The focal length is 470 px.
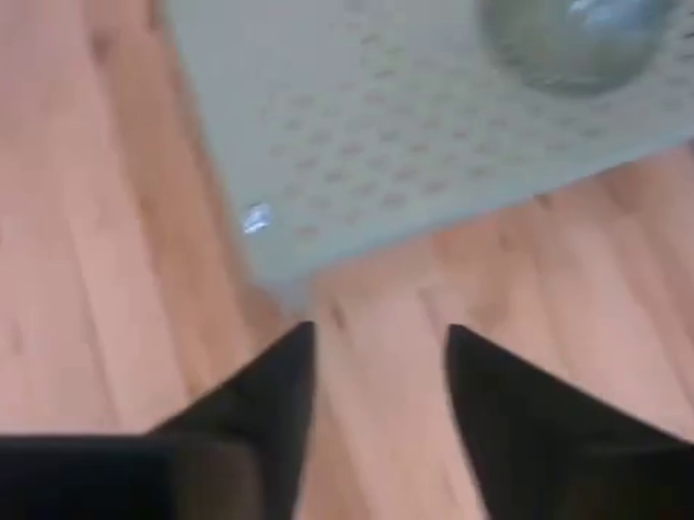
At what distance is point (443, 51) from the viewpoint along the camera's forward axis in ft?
0.59

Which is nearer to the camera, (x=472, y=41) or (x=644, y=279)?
(x=472, y=41)

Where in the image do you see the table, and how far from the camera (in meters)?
(379, 377), 0.289 meters

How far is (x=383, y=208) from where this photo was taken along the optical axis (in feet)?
0.54

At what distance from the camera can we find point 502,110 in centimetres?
17.5

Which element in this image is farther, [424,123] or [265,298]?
[265,298]

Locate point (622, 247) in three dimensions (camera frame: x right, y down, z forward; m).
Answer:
(0.180, -0.008, 0.311)

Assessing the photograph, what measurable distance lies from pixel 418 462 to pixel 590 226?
0.19m

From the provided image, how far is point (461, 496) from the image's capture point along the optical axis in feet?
0.91

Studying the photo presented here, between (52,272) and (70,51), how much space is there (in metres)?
0.16

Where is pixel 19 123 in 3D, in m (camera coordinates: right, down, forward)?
(-0.220, -0.092, 0.311)

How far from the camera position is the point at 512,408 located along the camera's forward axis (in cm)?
7.4

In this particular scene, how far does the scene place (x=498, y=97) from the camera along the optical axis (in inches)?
6.92

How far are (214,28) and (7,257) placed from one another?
219mm

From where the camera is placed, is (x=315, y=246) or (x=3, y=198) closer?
(x=315, y=246)

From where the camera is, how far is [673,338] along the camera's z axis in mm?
301

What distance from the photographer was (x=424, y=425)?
11.19 inches

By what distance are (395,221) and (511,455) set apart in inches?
3.96
